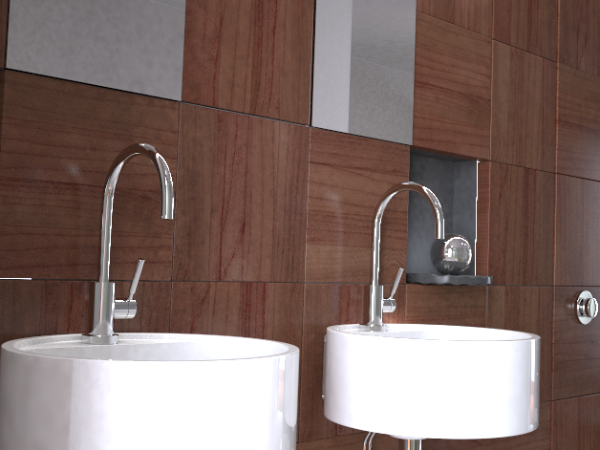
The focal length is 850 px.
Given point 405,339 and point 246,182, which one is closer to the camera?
point 405,339

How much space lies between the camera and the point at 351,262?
1.80 meters

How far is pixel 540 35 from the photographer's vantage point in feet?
7.61

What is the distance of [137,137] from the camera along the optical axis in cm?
145

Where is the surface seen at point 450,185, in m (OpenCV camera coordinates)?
(0.40, -0.10, 2.23)

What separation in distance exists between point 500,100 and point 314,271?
790mm

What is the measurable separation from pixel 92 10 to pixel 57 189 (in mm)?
299

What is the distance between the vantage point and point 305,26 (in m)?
1.72

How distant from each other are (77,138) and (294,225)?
0.49 m

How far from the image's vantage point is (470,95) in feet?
6.89

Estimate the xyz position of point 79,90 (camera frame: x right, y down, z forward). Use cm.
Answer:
(-36, -22, 138)

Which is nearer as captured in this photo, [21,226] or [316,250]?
[21,226]

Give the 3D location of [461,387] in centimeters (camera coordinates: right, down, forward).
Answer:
(28, 28, 145)

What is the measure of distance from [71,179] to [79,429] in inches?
18.8

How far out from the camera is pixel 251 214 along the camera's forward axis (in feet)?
5.32

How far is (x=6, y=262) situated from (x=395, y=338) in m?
0.65

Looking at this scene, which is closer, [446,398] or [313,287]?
[446,398]

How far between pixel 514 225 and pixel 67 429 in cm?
148

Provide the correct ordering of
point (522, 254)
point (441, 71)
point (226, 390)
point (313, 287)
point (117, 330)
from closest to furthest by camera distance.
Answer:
point (226, 390) < point (117, 330) < point (313, 287) < point (441, 71) < point (522, 254)

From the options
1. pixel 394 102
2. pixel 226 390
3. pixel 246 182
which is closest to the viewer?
pixel 226 390

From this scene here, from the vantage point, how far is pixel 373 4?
185 cm

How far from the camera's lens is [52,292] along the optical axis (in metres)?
1.35

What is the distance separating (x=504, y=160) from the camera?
220 cm
